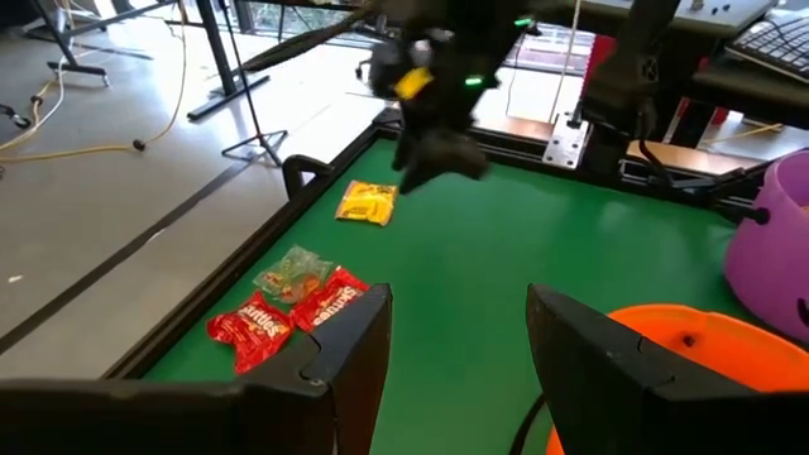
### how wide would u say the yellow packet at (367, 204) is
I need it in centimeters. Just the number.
7.3

